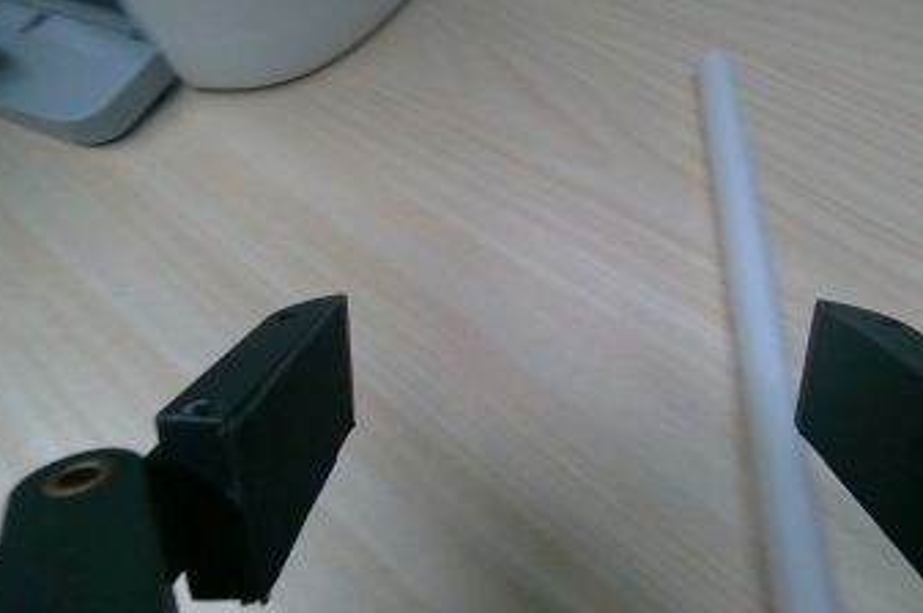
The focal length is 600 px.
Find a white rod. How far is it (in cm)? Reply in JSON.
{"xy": [798, 559], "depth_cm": 13.5}
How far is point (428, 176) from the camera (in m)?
0.190
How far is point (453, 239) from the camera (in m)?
0.178
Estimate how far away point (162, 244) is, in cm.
17.4
